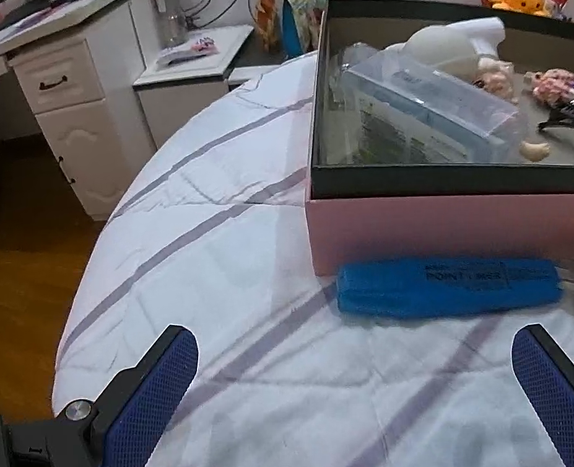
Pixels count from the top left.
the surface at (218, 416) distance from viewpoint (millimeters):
127
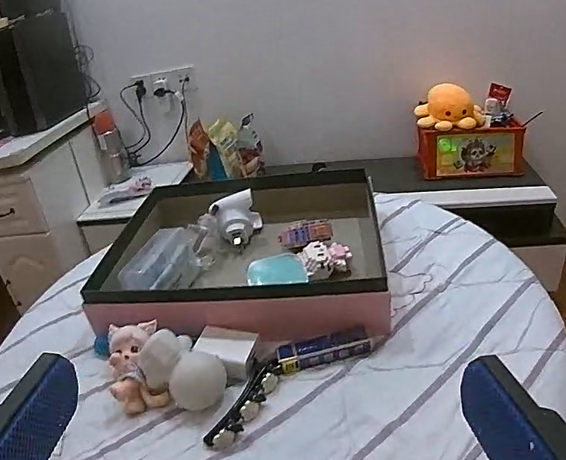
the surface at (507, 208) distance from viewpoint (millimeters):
1186
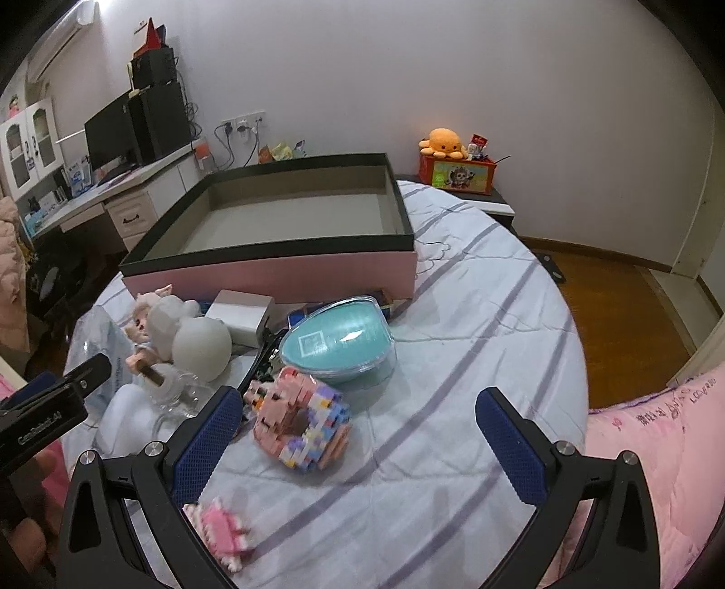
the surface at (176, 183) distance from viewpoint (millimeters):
968
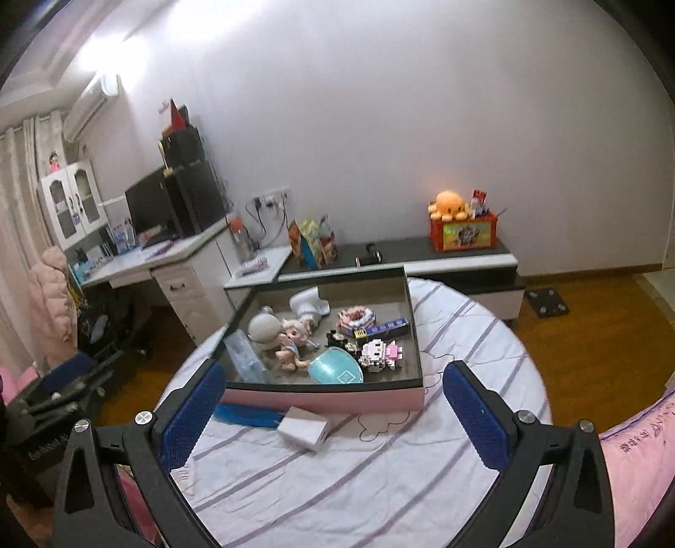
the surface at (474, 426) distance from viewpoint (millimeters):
74
